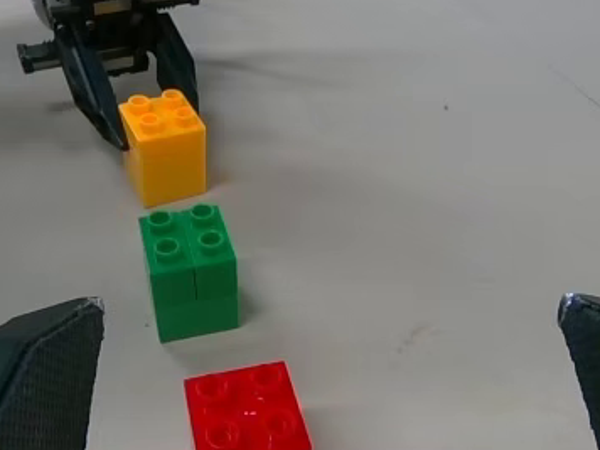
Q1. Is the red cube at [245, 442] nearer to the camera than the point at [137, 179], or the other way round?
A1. The red cube at [245, 442]

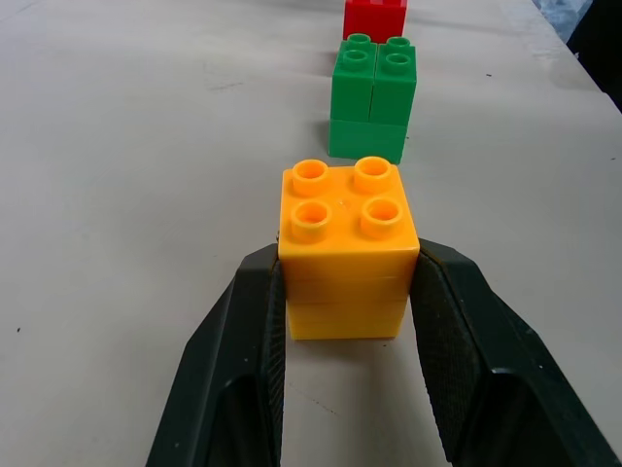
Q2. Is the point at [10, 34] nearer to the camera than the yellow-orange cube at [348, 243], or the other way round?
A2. The yellow-orange cube at [348, 243]

